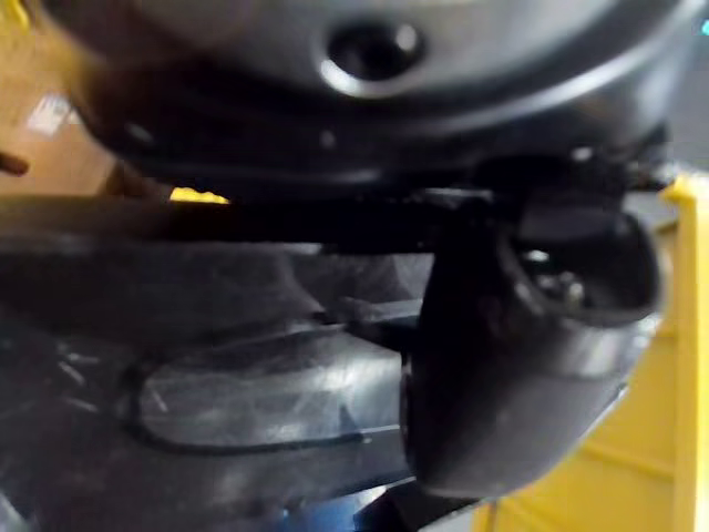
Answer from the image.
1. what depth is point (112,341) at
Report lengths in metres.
Somewhere near 0.070 metres.
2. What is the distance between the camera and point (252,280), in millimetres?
That's 67 millimetres.
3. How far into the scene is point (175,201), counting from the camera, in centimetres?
It's 6.3 centimetres away.
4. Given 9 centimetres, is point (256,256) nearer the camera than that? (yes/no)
Yes.
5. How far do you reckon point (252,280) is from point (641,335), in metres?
approx 0.066 metres
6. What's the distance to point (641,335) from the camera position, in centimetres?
Roughly 4.6 centimetres from the viewpoint.
